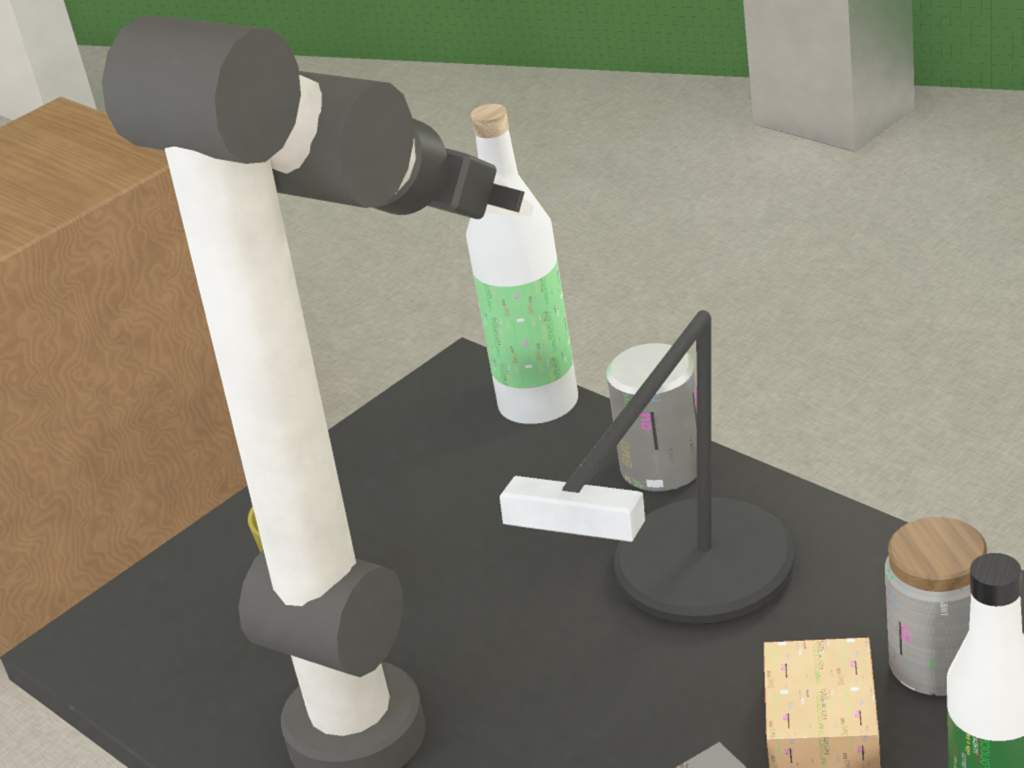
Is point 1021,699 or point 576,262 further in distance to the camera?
point 576,262

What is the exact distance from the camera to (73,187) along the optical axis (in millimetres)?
2656

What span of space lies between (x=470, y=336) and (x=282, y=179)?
2149 millimetres

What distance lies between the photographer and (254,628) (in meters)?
1.32

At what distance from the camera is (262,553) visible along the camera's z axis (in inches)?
52.48

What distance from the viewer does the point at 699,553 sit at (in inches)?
59.08

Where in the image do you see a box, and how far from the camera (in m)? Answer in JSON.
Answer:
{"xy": [821, 704], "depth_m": 1.321}

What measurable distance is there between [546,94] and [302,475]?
294.0 centimetres

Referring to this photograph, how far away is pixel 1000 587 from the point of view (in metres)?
1.11

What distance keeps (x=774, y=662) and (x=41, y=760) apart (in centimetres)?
154.0

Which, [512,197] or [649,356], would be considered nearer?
[512,197]

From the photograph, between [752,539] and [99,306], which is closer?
[752,539]

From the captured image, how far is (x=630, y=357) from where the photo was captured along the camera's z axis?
5.185 ft

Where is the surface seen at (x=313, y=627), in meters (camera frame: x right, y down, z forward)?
(-0.138, 0.169, 1.291)

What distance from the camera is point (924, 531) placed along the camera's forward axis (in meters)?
1.33

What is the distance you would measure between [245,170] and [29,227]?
5.052 feet

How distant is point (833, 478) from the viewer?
285.4cm

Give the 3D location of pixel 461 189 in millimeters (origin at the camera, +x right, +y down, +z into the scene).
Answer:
(-35, -135, 1288)
